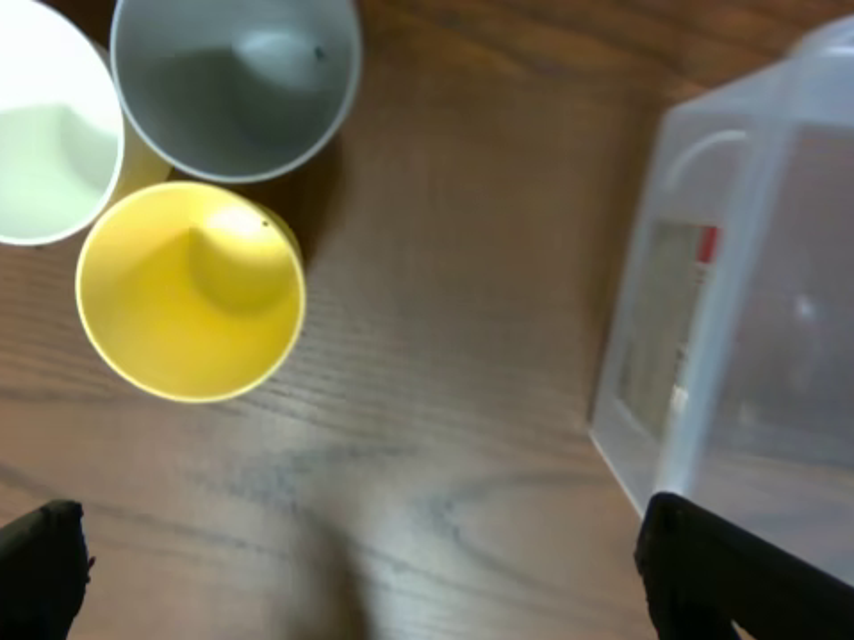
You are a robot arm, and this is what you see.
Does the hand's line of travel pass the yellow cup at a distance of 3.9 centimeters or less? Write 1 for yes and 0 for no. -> 0
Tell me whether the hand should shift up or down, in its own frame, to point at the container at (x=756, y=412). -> Down.
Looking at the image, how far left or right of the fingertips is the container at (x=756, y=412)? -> Right by 20.0 centimeters.
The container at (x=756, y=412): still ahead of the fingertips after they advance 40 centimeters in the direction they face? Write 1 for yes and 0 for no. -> 0
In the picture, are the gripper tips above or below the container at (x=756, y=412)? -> Below.
